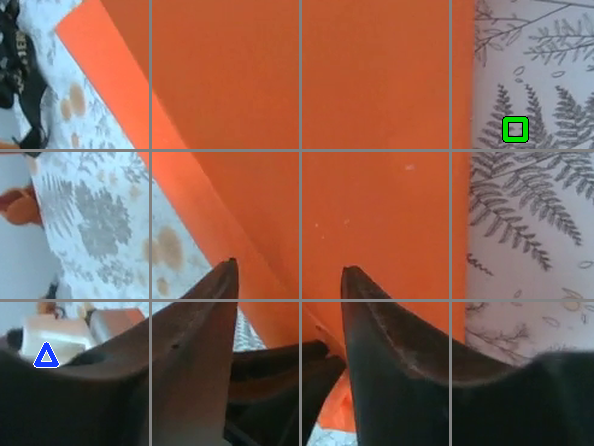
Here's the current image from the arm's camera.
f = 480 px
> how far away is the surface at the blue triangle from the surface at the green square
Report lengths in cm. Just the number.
25.3
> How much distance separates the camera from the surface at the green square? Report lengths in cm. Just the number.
22.5
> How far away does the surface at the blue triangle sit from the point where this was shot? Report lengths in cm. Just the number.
23.2
